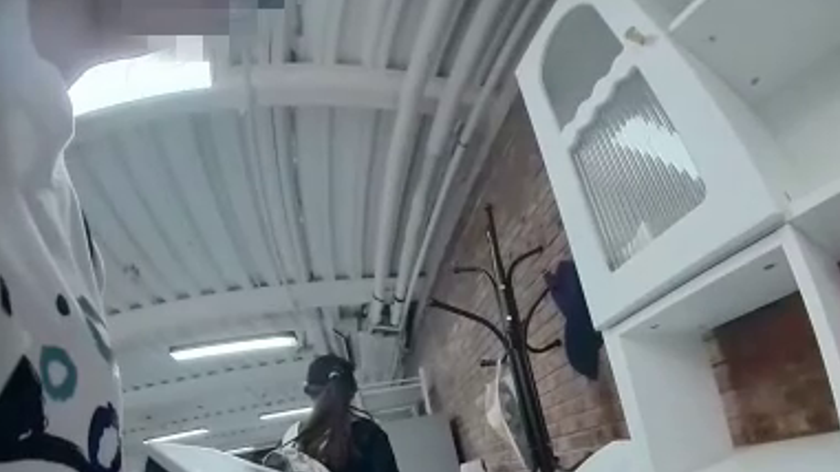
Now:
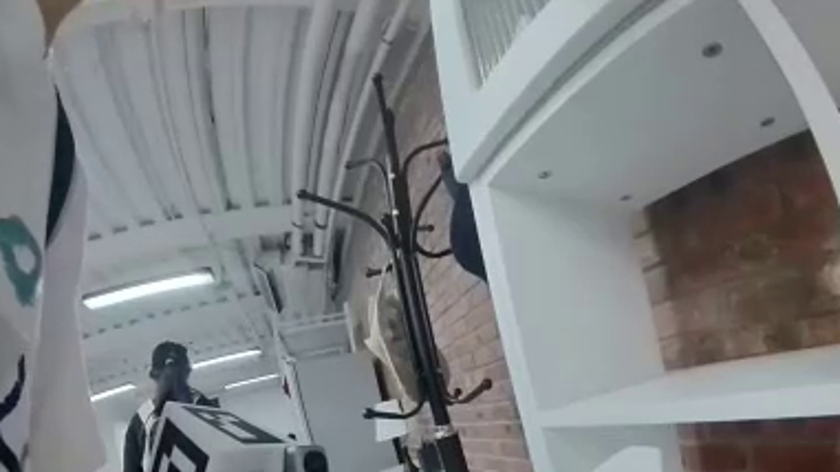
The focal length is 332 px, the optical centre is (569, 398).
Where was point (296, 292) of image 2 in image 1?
[371, 356]
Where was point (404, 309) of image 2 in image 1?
[518, 395]
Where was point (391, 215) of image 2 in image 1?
[506, 320]
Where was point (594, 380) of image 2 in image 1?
[688, 460]
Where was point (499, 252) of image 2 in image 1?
[629, 381]
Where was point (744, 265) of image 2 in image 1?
[788, 365]
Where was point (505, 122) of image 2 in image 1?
[636, 303]
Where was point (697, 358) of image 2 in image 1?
[756, 434]
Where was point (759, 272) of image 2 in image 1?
[799, 370]
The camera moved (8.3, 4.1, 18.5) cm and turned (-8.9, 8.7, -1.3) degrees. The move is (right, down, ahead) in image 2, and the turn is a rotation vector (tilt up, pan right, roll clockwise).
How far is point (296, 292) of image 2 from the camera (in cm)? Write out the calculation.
In image 1: (371, 356)
Lens distortion: too large to triangulate
Depth ≈ 283.7 cm
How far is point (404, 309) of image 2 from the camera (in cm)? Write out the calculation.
In image 1: (518, 395)
Lens distortion: too large to triangulate
Depth ≈ 62.8 cm
